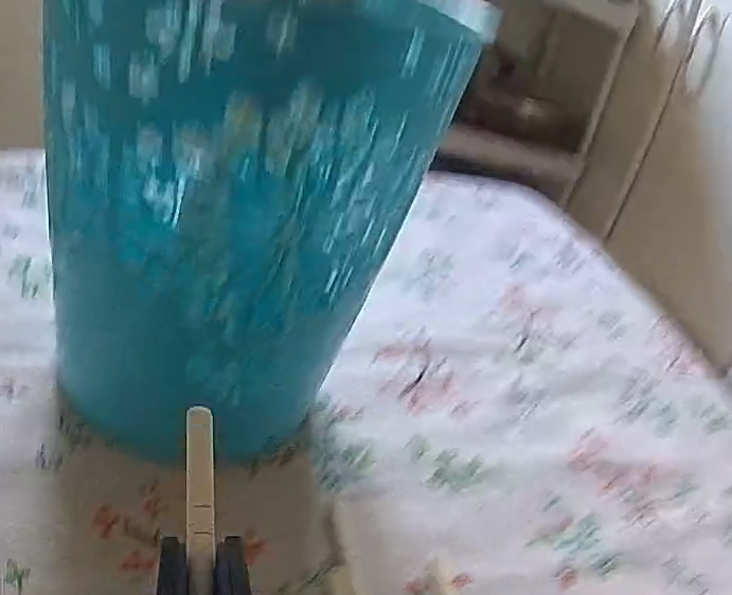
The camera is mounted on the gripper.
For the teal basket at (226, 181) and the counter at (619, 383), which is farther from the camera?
the counter
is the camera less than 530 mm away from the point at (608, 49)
no
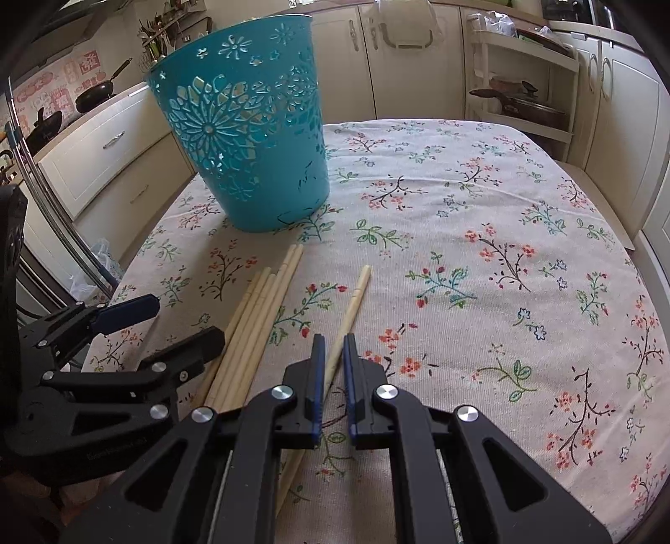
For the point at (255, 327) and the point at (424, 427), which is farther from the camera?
the point at (255, 327)
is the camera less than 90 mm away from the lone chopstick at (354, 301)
no
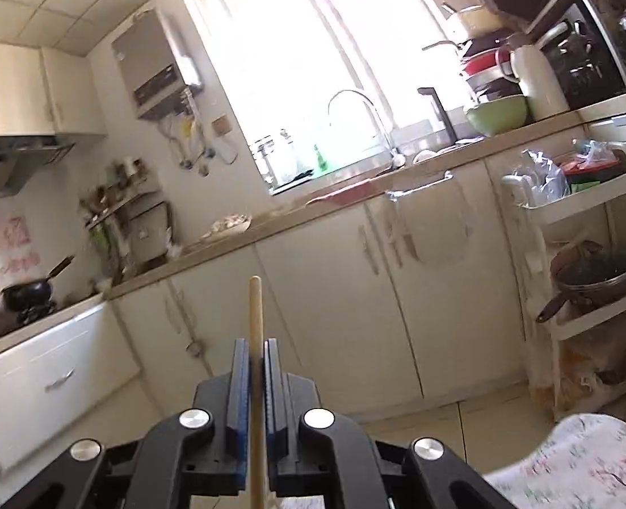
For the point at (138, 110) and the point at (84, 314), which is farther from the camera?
the point at (138, 110)
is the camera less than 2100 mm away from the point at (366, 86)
yes
